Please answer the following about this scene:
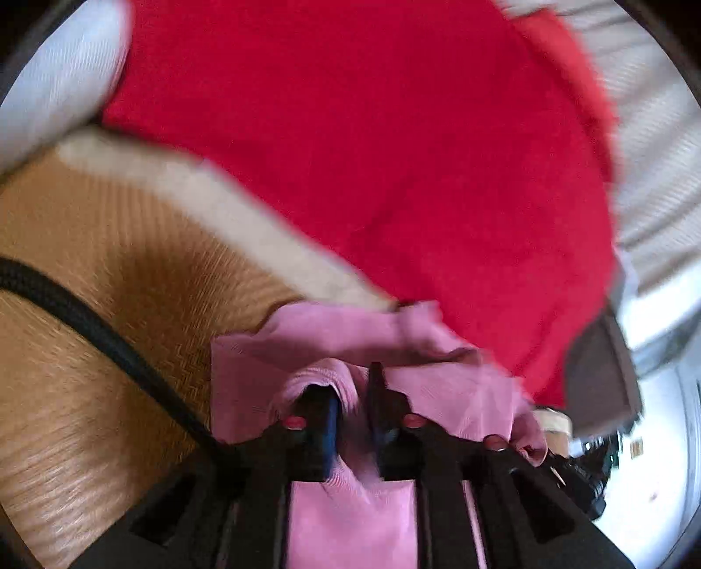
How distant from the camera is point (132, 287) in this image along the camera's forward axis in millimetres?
114

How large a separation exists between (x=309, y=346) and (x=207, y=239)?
10.1cm

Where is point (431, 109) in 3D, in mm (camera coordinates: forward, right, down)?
(253, 98, -230)

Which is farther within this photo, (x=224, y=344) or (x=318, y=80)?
(x=318, y=80)

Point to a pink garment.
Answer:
(350, 503)

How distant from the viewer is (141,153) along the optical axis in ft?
0.452

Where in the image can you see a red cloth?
(373, 153)

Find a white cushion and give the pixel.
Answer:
(57, 79)

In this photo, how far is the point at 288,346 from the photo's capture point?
0.171 m

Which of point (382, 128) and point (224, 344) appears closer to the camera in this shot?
point (224, 344)

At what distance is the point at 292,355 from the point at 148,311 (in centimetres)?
9.5

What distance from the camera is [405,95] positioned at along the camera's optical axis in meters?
0.241

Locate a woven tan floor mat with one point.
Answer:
(109, 285)

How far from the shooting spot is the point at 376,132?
0.831ft

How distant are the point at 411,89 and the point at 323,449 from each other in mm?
347

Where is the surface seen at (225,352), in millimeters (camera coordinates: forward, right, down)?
(144, -73, 30)

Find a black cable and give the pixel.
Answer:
[109, 342]

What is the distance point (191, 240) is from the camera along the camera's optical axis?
0.151 m

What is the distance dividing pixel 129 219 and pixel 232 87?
178 millimetres

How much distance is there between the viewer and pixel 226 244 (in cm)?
16.8

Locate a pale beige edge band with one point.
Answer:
(218, 210)

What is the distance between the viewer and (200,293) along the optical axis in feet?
0.476

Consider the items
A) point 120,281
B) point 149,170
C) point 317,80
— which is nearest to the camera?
point 120,281
